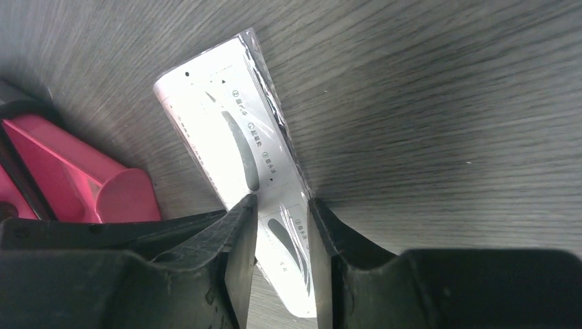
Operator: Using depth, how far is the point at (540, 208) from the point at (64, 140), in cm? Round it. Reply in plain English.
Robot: ~34 cm
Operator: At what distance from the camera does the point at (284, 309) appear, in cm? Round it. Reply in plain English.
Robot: About 23 cm.
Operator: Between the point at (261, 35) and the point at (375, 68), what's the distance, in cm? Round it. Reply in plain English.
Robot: The distance is about 5 cm.
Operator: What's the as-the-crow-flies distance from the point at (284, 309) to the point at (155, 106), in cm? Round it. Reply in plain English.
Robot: They're about 18 cm apart.
